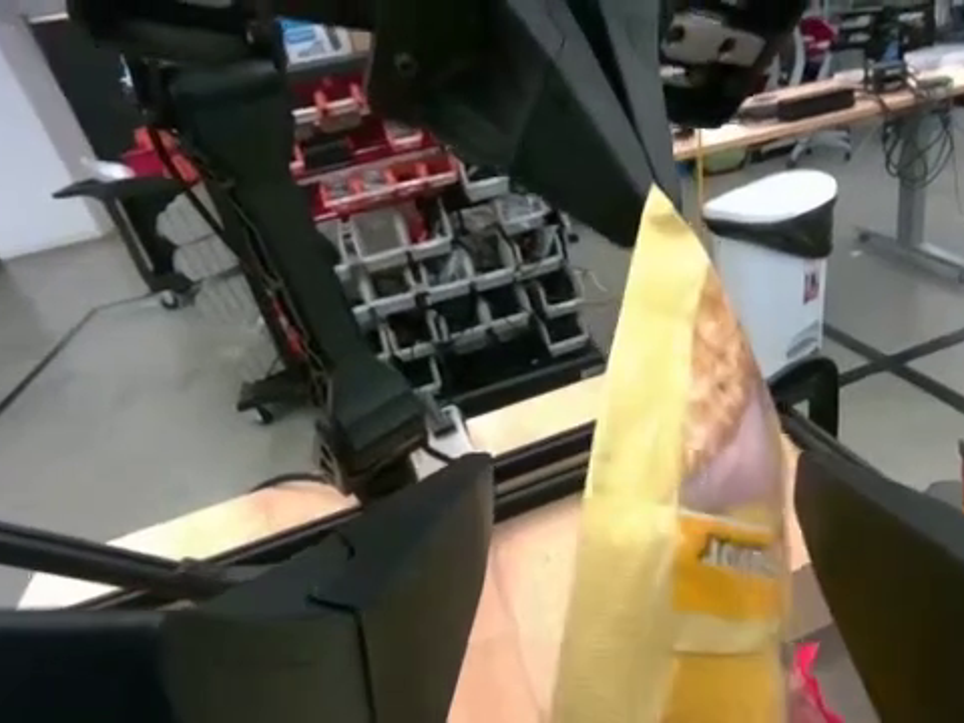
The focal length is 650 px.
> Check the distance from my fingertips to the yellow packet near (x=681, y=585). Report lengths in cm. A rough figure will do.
Approximately 2cm.
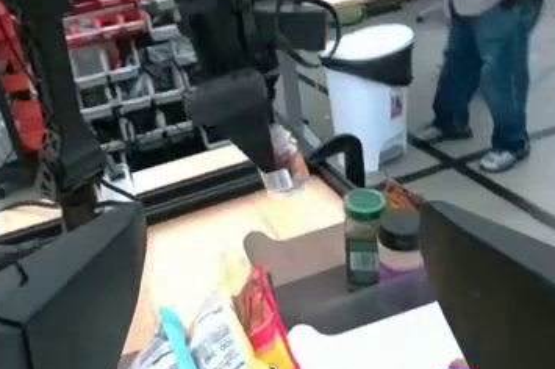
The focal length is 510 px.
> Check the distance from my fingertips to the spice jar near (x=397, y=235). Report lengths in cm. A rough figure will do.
Approximately 40cm.
